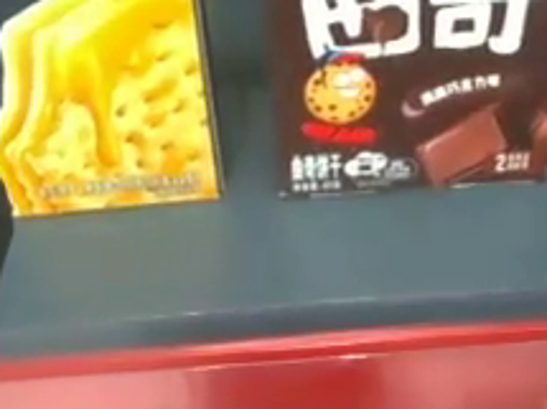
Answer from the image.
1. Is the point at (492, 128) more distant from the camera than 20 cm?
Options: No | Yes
Yes
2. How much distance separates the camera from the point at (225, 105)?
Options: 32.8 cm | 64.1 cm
32.8 cm
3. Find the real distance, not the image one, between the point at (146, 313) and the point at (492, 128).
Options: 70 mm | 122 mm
122 mm
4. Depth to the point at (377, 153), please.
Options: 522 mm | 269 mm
269 mm
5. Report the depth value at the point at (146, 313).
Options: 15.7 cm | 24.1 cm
24.1 cm
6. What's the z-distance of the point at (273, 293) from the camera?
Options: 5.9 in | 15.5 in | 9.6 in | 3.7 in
9.6 in
